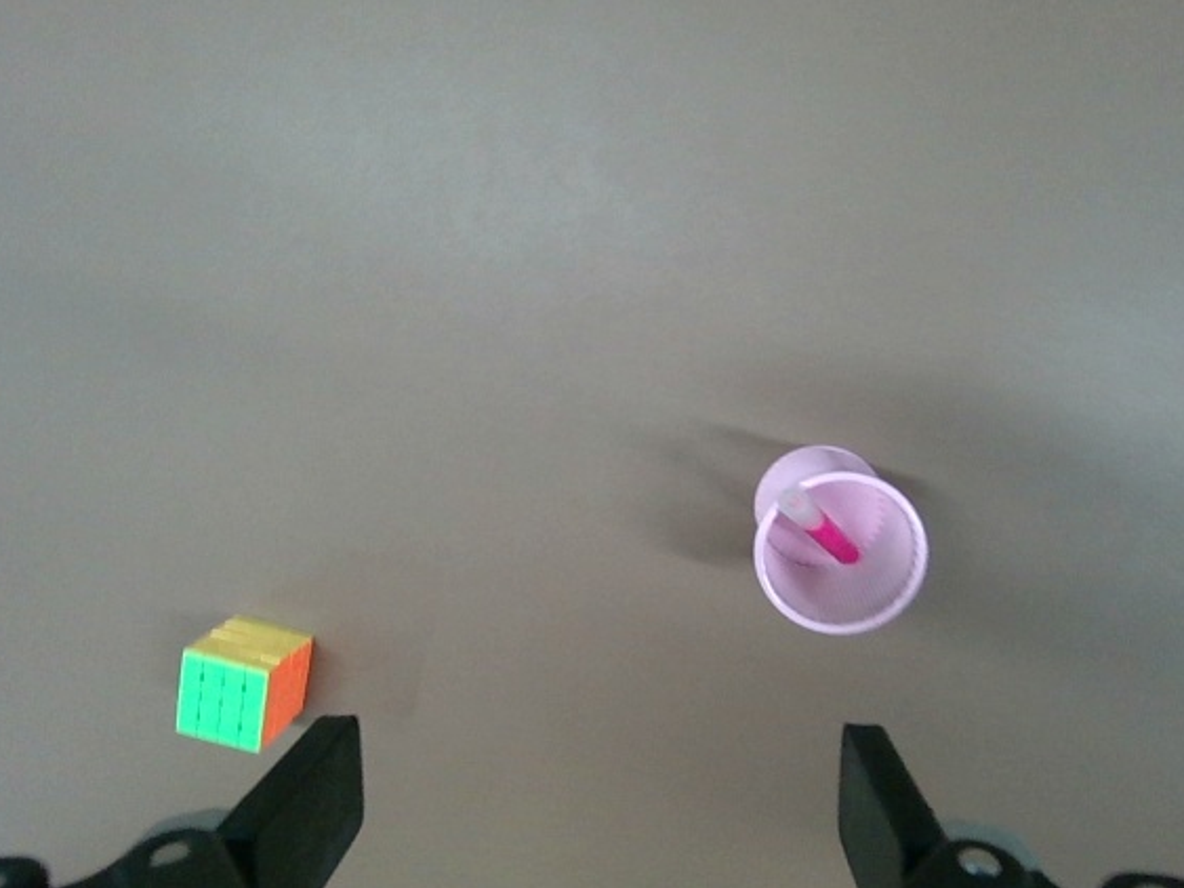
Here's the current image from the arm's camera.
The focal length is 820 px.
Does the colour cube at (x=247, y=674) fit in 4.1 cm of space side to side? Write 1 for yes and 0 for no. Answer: 0
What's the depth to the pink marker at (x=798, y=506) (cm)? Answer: 41.9 cm.
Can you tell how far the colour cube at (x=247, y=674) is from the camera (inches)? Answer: 20.5 in.
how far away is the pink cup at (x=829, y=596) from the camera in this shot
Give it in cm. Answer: 48.4 cm.
